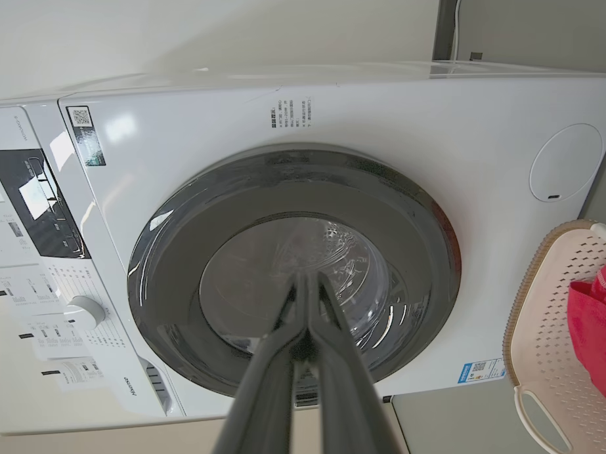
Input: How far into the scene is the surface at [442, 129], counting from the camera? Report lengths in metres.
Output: About 0.389 metres.
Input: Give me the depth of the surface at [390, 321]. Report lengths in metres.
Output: The depth is 0.535 metres.
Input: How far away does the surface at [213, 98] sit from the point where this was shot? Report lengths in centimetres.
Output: Roughly 35.3 centimetres.
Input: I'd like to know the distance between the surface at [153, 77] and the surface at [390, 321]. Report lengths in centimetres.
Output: About 56.5 centimetres.
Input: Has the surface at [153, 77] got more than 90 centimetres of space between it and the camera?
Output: No
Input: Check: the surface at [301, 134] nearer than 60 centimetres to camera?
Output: Yes
